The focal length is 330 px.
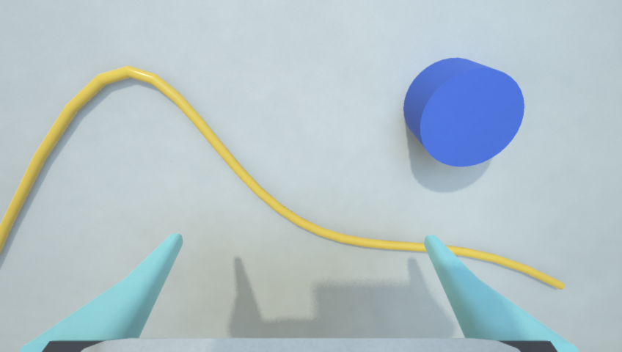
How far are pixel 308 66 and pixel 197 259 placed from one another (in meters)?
0.119

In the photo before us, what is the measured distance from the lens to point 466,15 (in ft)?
0.421

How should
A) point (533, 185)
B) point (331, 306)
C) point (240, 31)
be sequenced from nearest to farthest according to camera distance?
point (240, 31) < point (533, 185) < point (331, 306)

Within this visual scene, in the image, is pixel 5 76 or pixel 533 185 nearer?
pixel 5 76

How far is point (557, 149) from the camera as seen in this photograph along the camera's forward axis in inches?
6.11

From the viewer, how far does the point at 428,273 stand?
18.9cm

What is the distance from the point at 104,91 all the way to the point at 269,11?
0.077 meters

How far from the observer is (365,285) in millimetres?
193

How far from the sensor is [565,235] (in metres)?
0.178

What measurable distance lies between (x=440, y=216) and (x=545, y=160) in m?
0.054

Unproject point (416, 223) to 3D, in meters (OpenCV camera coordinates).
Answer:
(0.055, 0.025, 0.173)

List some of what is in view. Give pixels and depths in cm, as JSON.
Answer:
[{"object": "cylinder", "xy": [463, 111], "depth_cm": 12.1}]

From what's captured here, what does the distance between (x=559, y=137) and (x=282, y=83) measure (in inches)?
5.01

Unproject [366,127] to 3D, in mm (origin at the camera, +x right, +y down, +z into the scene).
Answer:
(25, -21, 149)

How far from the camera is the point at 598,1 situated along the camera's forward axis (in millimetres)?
127

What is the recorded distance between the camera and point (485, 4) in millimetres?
127

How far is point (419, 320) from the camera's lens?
0.681 ft

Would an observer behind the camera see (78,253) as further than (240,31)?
Yes
